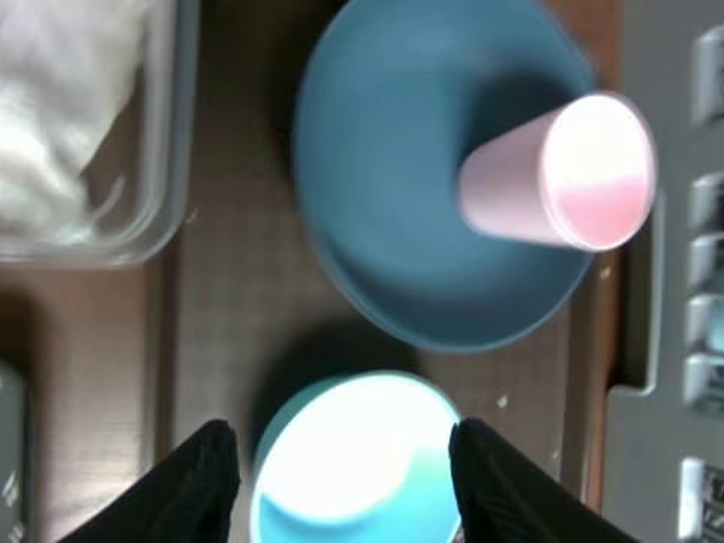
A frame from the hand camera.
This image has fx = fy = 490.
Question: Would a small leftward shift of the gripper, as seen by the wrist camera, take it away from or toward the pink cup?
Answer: away from

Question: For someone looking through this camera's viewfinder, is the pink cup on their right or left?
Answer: right

